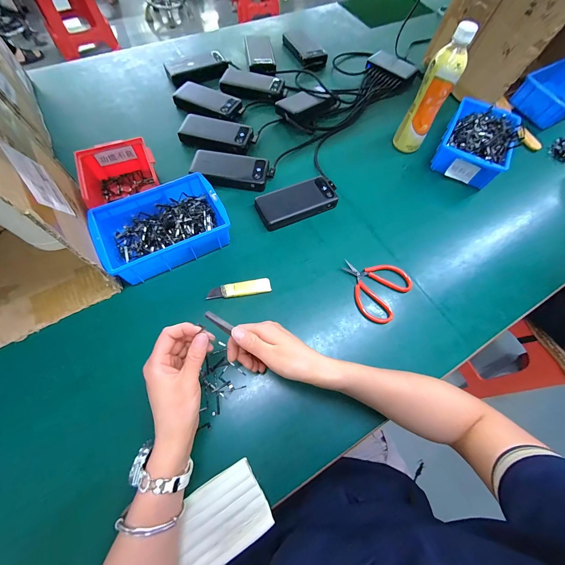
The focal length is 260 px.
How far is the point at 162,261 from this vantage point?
16.79 inches

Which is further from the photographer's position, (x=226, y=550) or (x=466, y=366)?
(x=466, y=366)

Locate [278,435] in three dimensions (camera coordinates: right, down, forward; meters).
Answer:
(-0.006, 0.213, 0.359)

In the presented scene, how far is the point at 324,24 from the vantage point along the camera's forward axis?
88.3cm

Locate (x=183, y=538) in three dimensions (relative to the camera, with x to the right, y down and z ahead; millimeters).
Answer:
(-115, 295, 297)

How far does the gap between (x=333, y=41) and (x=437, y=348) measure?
3.196ft

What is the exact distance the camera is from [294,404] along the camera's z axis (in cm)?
37.5

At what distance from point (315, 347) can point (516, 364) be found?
125.1cm

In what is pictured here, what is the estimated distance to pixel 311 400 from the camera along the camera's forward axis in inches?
14.92

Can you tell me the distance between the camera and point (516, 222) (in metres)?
0.547

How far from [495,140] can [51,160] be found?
0.832 meters

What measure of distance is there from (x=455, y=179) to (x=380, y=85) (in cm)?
36.0

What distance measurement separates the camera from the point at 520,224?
0.547m

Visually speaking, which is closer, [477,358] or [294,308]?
[294,308]

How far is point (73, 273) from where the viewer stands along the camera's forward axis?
1.432ft

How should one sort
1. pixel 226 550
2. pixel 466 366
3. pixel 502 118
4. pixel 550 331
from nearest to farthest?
pixel 226 550 < pixel 502 118 < pixel 550 331 < pixel 466 366

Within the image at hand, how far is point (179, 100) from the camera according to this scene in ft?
2.051

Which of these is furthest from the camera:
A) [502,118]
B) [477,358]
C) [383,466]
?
[477,358]

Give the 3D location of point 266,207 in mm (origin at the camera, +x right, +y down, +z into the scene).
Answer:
(-29, -140, 483)

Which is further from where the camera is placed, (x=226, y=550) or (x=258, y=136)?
(x=258, y=136)

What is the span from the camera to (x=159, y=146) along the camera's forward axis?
576mm

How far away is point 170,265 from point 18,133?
0.256 metres

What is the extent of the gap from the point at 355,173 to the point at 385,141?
130 millimetres
